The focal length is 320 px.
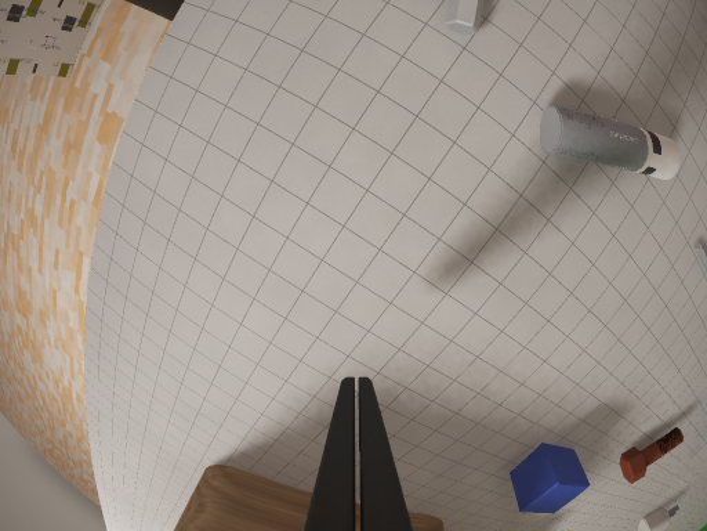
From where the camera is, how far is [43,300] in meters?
1.059

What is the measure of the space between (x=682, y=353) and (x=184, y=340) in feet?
0.767

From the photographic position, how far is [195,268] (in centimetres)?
10.6

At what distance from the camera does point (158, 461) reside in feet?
0.530

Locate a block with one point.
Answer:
(548, 479)

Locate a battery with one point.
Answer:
(606,143)

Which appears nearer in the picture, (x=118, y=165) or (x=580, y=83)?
(x=580, y=83)

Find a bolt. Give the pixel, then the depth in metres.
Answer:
(641,459), 0.108 metres

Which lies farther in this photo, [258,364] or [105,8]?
[105,8]

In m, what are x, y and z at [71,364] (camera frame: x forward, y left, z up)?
(1.180, 1.466, -0.513)

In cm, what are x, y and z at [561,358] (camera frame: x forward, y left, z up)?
(10.4, -8.0, -3.6)

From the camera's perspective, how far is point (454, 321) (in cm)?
10.2

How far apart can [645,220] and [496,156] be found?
6.5cm

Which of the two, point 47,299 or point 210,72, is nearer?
point 210,72

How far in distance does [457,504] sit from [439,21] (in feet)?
0.713

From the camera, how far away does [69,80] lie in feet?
2.303

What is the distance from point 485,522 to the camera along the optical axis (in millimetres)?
150

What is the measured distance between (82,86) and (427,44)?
1.263m

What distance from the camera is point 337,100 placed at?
0.083 meters

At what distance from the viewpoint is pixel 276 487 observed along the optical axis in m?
0.144
